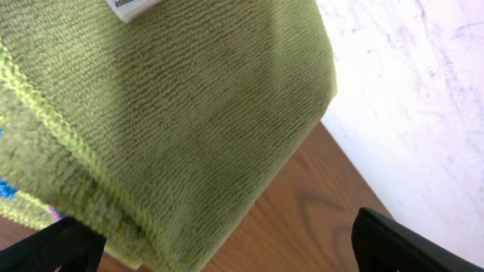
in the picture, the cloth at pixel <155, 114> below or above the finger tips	above
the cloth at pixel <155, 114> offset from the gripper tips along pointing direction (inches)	0.7
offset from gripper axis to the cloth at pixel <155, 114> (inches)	1.0 to the left / 1.3 up
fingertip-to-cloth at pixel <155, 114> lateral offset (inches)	1.0 to the left
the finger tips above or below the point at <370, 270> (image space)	above
